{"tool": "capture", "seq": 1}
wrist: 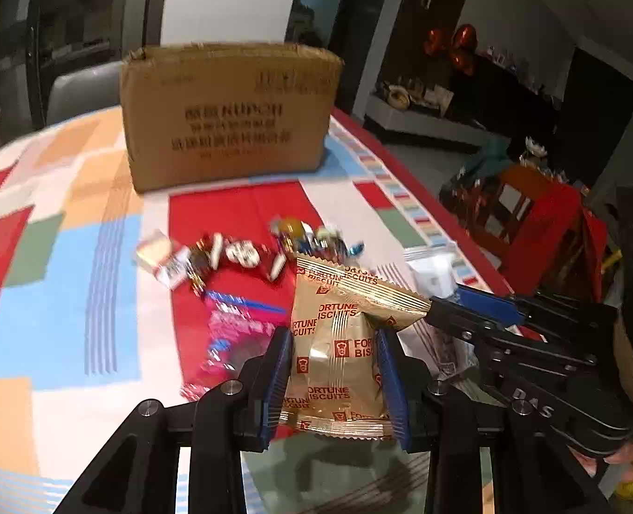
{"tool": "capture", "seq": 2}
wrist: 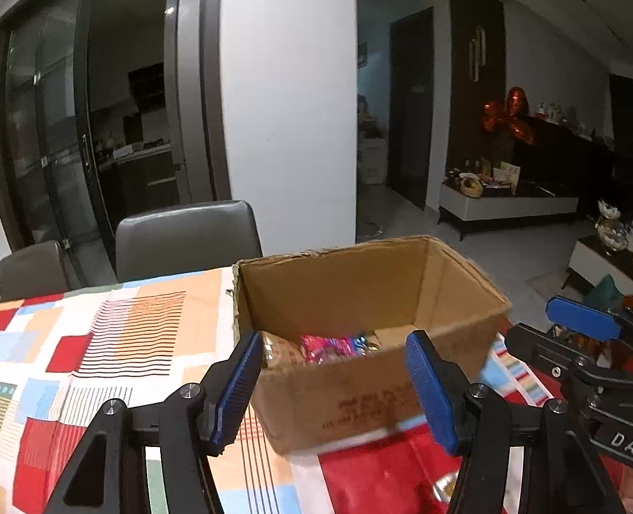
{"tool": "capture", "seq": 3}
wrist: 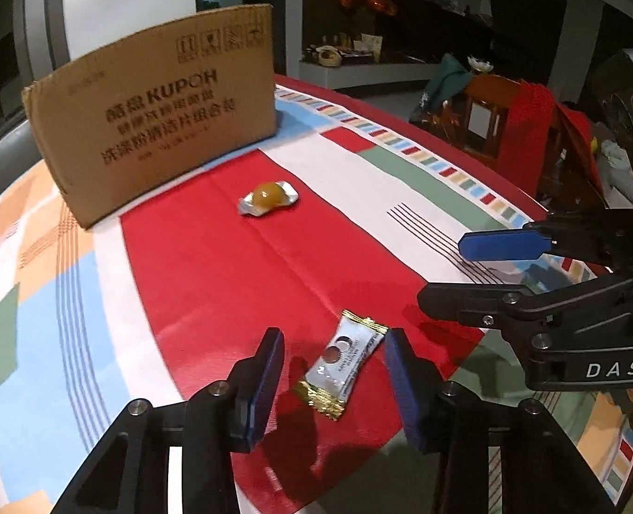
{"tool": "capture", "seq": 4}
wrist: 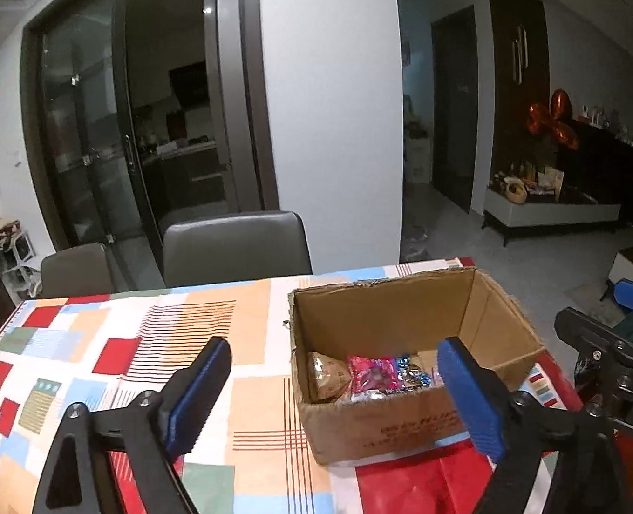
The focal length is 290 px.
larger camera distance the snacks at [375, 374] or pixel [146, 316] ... pixel [146, 316]
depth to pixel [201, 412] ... 0.087m
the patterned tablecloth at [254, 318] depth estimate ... 0.496m
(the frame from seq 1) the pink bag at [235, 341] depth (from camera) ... 0.166m
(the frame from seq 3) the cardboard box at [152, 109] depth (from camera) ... 0.188m
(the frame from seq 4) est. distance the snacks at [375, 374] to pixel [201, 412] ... 0.289m
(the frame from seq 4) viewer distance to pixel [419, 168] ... 3.253m
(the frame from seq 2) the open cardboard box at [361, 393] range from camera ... 0.204m
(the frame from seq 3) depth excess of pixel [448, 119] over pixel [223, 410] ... 0.378m
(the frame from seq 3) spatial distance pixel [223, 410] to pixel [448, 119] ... 0.552m
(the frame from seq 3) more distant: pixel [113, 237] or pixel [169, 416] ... pixel [113, 237]
